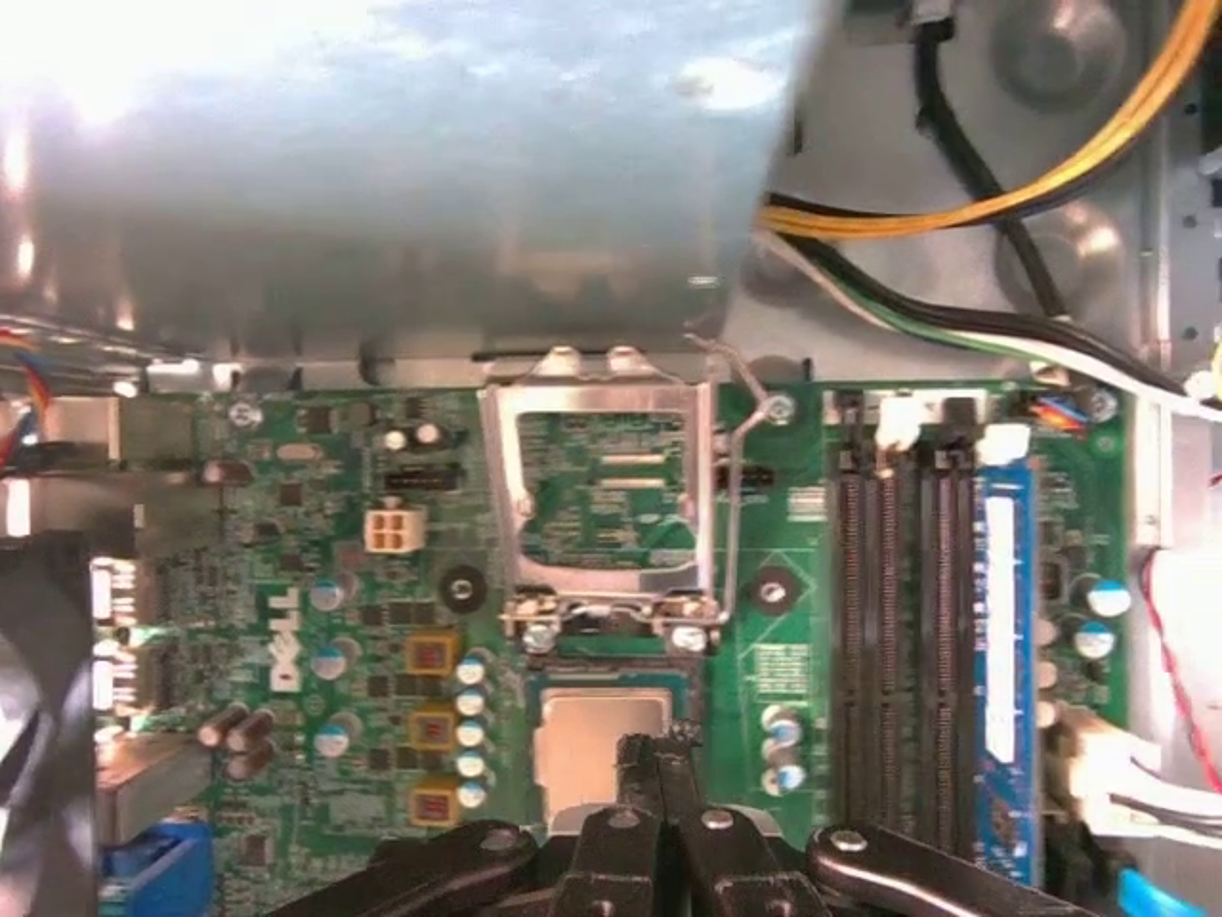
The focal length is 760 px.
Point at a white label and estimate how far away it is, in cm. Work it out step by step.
Position in the image: (999, 507)
Endpoints: (1000, 497), (1000, 761)
Size in the image = 761 − 497 = 264 px
True size ≈ 5.4 cm
Depth = focal length × true size ÷ size in the image = 760 × 5.4 ÷ 264 = 15.5 cm
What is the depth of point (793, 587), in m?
0.178
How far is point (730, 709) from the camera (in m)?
0.180
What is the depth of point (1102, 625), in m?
0.165
